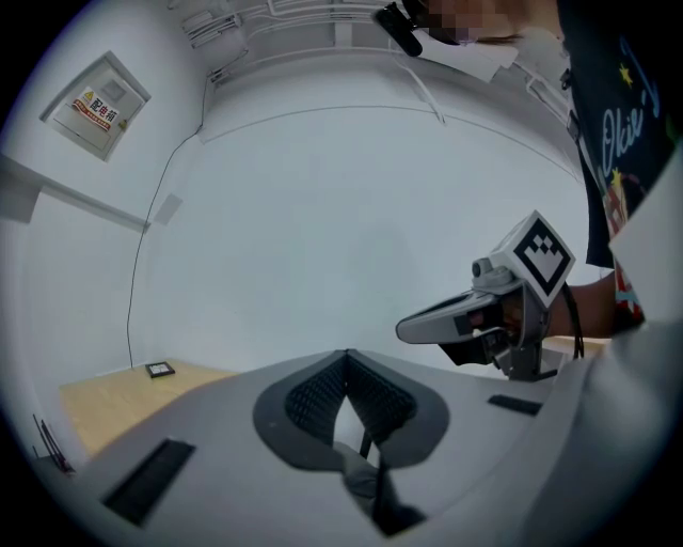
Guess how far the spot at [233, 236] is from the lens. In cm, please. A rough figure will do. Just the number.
65

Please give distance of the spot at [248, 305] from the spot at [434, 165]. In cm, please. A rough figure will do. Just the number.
113

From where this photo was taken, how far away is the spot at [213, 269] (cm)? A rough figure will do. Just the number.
63

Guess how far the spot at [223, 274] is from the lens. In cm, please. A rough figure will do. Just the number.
63

